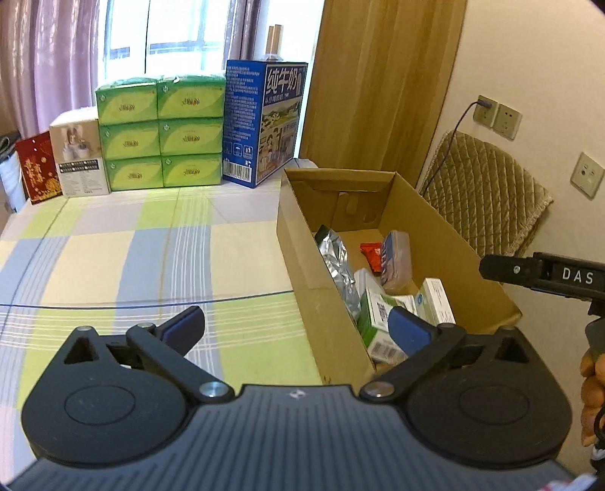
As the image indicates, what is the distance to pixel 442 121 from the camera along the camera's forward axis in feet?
2.72

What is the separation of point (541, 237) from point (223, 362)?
31.48 inches

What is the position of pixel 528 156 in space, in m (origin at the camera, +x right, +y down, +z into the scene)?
(0.629, -0.232, 0.555)

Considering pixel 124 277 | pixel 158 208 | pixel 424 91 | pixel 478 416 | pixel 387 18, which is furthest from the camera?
pixel 424 91

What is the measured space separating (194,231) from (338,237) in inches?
9.99

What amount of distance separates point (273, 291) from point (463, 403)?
0.37 meters

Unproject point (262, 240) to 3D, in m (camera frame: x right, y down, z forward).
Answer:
(-0.060, -0.001, 0.489)

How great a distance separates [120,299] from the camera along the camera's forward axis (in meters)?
0.34

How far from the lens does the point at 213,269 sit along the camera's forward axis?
0.42 metres

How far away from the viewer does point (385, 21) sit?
0.57 metres

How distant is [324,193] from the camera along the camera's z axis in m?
0.47

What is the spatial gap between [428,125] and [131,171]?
90.9cm

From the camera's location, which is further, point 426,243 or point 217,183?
point 217,183

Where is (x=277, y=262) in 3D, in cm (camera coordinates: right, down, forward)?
(-3.2, 3.3, 45.4)

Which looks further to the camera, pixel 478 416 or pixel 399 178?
pixel 399 178

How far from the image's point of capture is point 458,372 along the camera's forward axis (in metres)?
0.06

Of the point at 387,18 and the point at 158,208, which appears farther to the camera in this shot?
the point at 387,18

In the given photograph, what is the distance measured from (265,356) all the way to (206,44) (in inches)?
77.68

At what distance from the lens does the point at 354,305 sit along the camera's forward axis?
328 millimetres

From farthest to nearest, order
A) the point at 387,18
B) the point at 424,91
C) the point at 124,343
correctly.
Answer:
the point at 424,91 → the point at 387,18 → the point at 124,343

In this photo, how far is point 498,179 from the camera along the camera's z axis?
620mm

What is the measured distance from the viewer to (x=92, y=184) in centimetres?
49.8

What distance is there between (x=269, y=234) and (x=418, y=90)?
0.68 meters
